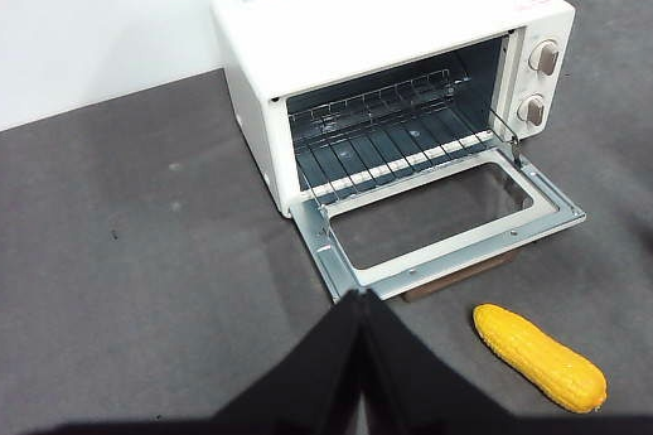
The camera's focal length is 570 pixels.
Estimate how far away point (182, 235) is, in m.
0.680
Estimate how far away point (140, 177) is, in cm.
74.8
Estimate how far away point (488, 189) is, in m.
0.714
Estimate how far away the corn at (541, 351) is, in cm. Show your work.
Real size ≈ 4.2 cm
Opposite edges: (525, 376), (550, 338)
Apparent size = √((550 - 525)² + (376 - 338)²) = 45 px
Distance from the camera = focal length × real size / apparent size = 570 × 4.2 / 45 = 53.2 cm
